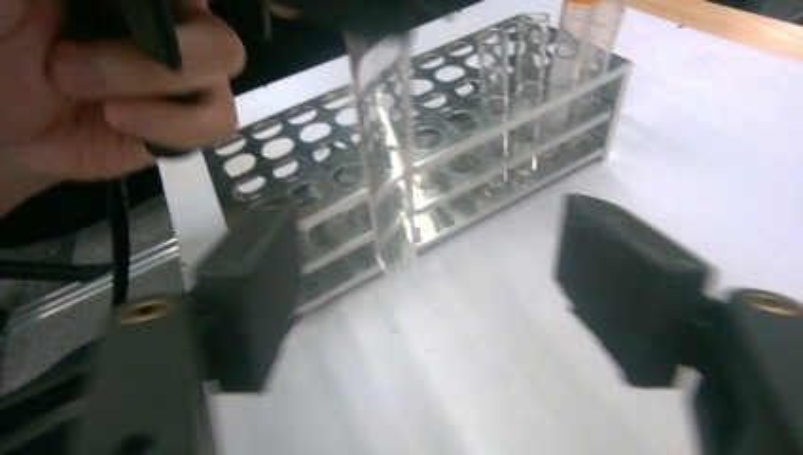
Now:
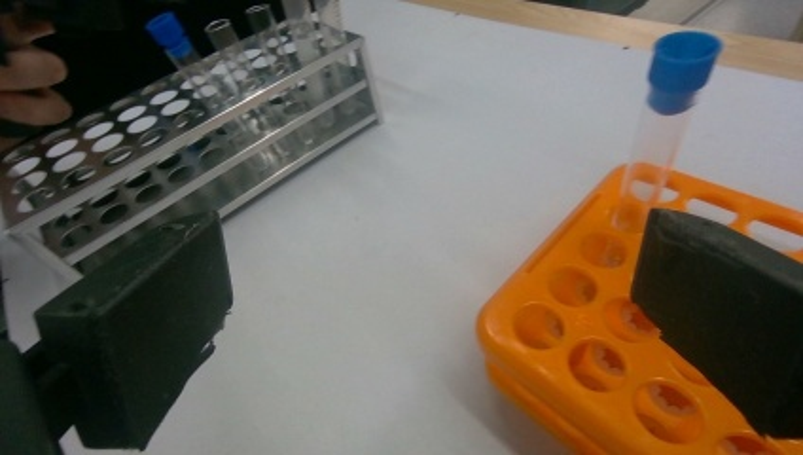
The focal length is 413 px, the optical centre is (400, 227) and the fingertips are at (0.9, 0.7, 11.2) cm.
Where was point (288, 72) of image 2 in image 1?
[543, 97]
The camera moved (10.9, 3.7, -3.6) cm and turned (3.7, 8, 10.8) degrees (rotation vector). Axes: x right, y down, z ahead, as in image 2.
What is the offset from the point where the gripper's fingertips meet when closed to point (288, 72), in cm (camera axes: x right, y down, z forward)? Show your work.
In image 1: (543, 97)
Lens distortion: small
Without the rotation = (543, 97) rotated by (-3.7, -8, -10.8) degrees = (457, 112)
Disparity in x = 457 - 288 = 169 px
Pixels from centre = 457 - 400 = 57 px
Depth = (focal length × move right - pixels from centre × move ahead) / disparity = (413 × 10.9 - 57 × (-3.6)) / 169 = (4501.7 - (-205.2)) / 169 = 4706.9 / 169 = 27.9 cm
Right of the camera = (x - centre x) × depth / focal length = (288 - 400) × 27.9 / 413 = -7.6 cm
Down from the camera = (y - centre y) × depth / focal length = (72 - 227) × 27.9 / 413 = -10.5 cm
Offset = (right, down, depth) - fingertips = (-7.6, -10.5, 27.9) - (0.9, 0.7, 11.2) = (-8.5, -11.2, 16.7) cm
Would the fingertips close on that exact spot? no
